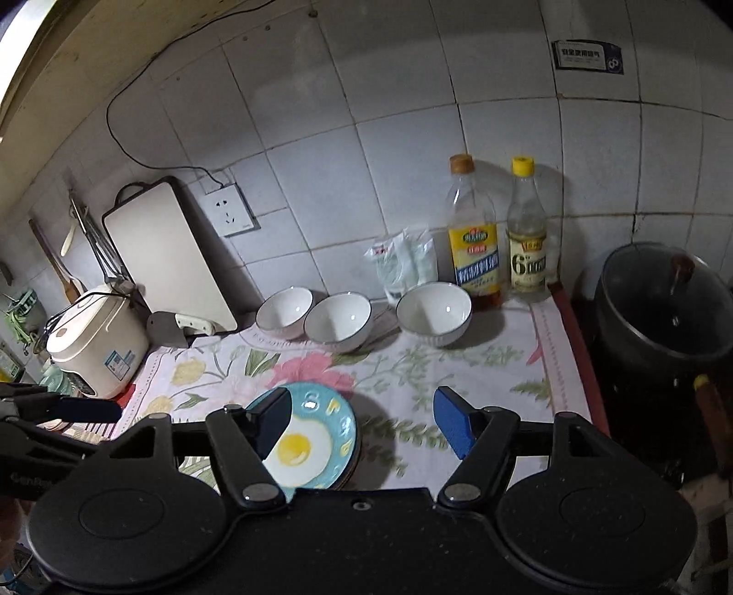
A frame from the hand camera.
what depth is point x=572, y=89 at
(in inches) about 12.8 in
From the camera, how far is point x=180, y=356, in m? about 0.707 m
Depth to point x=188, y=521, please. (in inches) about 1.8 in
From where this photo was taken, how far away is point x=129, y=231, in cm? about 60.2 cm
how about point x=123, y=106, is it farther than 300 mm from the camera yes
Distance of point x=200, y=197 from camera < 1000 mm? yes
